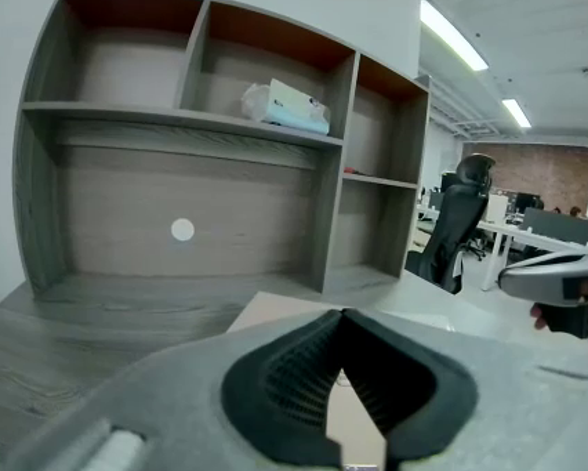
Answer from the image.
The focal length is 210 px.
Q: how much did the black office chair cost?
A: Can't tell from the photo.
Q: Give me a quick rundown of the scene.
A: A dark-fingered gripper is in the foreground over a desk, facing a grey wood-look shelf unit with several compartments. A plastic-wrapped white and light blue item sits on an upper shelf. To the right is an office with a black high-backed chair, white desks and a brick wall at the back.
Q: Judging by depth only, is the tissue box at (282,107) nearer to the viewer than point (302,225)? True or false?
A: True
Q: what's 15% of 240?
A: 15% of 240 is 36.
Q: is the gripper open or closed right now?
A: Looks open, at least partly.
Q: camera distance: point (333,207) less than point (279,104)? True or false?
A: False
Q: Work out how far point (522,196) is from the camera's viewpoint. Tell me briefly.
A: The z-distance from the camera to point (522,196) is 255.7 cm.
